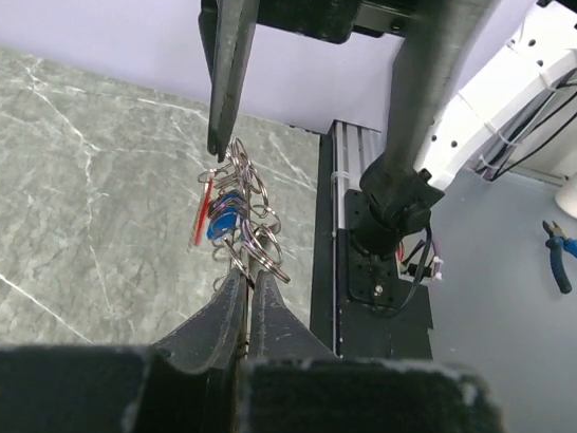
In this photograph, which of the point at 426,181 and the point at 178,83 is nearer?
the point at 426,181

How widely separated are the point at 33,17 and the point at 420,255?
28.63 inches

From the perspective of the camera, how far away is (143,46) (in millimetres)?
701

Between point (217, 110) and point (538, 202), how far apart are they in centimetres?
82.7

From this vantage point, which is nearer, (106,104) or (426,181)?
(426,181)

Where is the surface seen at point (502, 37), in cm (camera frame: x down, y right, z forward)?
(-27.7, 33.1, 65.8)

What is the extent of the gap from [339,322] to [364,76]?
1.446 feet

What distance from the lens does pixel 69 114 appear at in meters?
0.60

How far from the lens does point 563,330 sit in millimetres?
580

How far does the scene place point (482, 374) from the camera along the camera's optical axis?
0.49 m

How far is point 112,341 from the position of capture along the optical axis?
0.40m

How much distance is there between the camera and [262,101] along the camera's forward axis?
2.505 ft

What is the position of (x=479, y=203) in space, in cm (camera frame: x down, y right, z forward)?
(-2.3, 33.1, 73.2)

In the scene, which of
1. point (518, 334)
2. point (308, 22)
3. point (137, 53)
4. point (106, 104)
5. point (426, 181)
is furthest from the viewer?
point (137, 53)

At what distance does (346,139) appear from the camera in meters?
0.75

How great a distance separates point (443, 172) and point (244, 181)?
335 mm

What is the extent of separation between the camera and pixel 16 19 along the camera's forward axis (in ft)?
2.23
